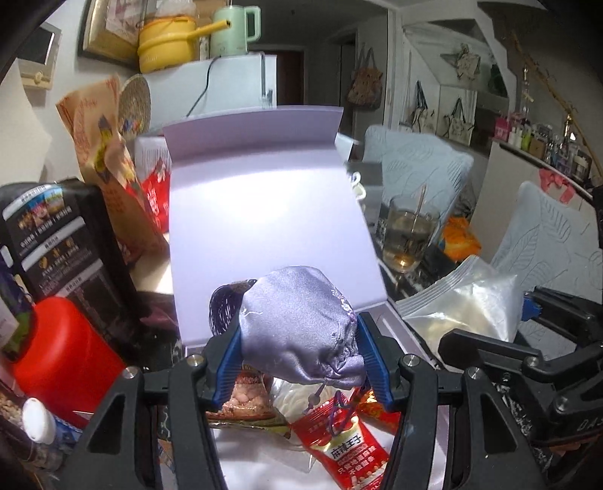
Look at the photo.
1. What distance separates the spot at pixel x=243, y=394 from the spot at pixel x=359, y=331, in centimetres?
I'd say 11.1 centimetres.
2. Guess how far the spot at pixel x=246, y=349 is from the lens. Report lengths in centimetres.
9.4 centimetres from the camera.
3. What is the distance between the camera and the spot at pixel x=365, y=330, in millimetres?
Roughly 98 millimetres.
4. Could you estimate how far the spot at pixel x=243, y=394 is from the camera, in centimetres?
Close to 15.0 centimetres.
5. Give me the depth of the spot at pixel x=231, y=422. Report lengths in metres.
Close to 0.133 metres.
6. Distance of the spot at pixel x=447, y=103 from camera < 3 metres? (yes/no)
Yes.
